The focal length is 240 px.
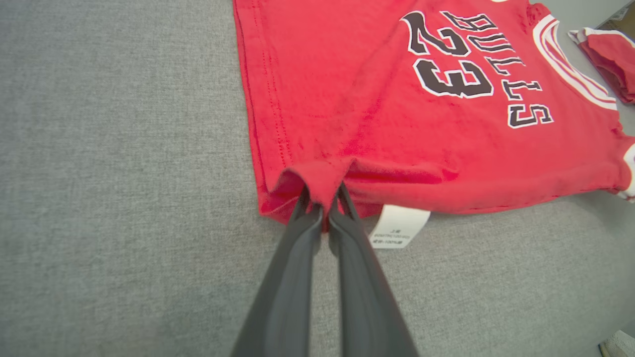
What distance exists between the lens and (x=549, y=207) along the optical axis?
7.27 inches

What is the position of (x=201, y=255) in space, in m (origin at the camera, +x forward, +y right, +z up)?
(0.114, -0.054, -0.040)

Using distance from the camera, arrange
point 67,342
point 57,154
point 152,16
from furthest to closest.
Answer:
point 152,16 → point 57,154 → point 67,342

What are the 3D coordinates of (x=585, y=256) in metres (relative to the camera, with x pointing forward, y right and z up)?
(0.182, 0.216, -0.070)

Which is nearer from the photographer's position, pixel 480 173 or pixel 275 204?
pixel 275 204

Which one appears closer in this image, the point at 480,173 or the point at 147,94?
the point at 147,94

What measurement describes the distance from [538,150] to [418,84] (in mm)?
113

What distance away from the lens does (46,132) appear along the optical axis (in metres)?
0.114

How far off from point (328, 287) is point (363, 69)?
14.8 cm

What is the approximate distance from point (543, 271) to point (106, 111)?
295mm

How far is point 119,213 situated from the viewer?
4.35 inches

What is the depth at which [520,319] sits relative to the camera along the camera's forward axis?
150 mm

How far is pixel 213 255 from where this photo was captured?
0.115m

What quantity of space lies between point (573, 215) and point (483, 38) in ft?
0.605

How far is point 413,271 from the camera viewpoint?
0.140 metres

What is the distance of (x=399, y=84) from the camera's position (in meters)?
0.182

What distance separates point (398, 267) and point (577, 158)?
20.2 cm

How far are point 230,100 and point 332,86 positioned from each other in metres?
0.070

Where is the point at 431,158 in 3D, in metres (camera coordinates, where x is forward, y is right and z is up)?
(0.163, 0.078, 0.008)

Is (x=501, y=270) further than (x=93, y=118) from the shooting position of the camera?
Yes

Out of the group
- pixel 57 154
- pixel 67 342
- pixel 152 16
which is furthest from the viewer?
pixel 152 16

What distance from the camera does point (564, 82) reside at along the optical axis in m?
0.252

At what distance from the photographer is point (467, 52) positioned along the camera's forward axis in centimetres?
22.0
